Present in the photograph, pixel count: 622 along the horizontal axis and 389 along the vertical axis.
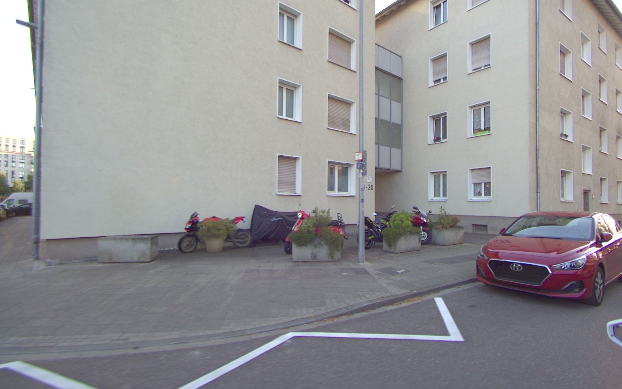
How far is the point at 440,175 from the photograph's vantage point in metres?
17.8

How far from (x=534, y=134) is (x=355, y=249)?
11.0 m

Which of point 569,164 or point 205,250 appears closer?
point 205,250

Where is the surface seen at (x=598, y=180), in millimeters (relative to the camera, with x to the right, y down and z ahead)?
(18824, -1029, 21093)

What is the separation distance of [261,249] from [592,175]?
21.3 meters

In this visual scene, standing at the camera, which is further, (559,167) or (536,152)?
(559,167)

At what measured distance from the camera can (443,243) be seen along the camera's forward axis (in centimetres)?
1106

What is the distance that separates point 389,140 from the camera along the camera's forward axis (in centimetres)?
1889

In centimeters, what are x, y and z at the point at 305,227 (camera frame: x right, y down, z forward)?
(-19, 73, 801)

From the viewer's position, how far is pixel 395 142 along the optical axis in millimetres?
19495

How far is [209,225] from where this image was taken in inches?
315

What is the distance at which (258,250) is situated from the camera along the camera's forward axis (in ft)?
30.1

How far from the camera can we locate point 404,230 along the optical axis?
948 cm

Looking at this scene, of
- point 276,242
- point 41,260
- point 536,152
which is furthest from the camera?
point 536,152

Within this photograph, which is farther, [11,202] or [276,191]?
[11,202]

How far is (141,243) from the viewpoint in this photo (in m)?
7.66

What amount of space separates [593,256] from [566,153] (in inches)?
597

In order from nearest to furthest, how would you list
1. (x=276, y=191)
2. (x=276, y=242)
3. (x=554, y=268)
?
(x=554, y=268)
(x=276, y=242)
(x=276, y=191)

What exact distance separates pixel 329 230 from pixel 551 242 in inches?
185

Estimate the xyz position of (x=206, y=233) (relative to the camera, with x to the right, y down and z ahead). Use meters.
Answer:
(-2.67, 0.87, 7.98)

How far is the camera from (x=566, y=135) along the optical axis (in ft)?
56.7

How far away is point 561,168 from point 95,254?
20.8 m

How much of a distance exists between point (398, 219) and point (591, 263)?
4.88 meters
